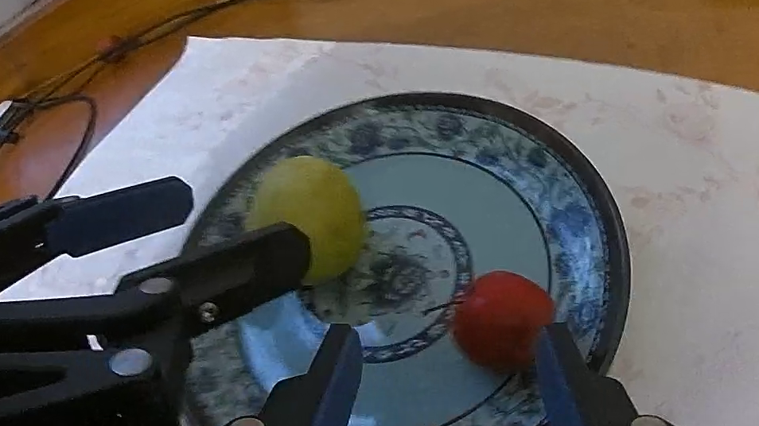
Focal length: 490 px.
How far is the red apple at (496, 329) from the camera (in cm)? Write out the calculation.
Real span ~ 2.9 cm
Opposite edges: (480, 364), (521, 276)
Span in pixels = sqrt((521 - 480)**2 + (364 - 276)**2) = 97 px
Depth = focal length * real span / span in pixels = 490 * 2.9 / 97 = 14.6 cm
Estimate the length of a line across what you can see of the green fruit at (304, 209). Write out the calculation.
Real span ~ 4.6 cm
Opposite edges: (265, 172), (357, 259)
Span in pixels = sqrt((357 - 265)**2 + (259 - 172)**2) = 127 px
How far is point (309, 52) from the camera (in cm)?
31.5
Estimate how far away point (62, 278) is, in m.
0.215
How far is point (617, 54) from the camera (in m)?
0.264
